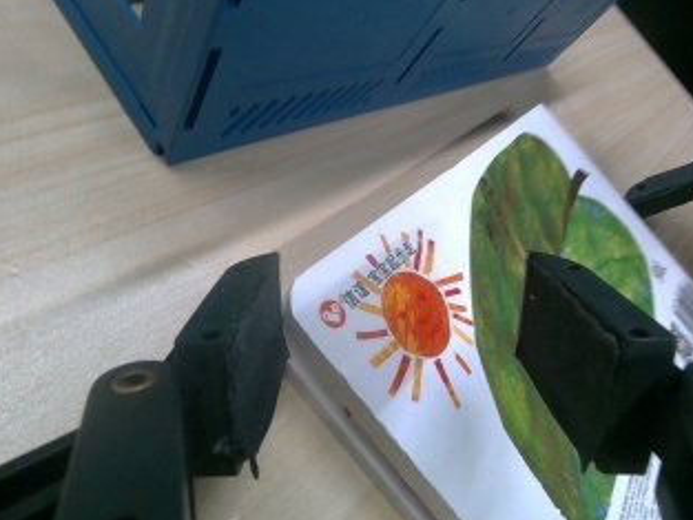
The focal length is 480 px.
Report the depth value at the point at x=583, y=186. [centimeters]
approx. 20.6 centimeters

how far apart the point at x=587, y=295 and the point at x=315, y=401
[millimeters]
approx. 68 millimeters

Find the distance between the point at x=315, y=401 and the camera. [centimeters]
approx. 11.8 centimeters

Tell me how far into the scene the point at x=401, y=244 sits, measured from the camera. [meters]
approx. 0.130 meters

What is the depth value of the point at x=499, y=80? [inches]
approx. 9.8 inches

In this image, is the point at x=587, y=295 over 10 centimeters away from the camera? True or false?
false

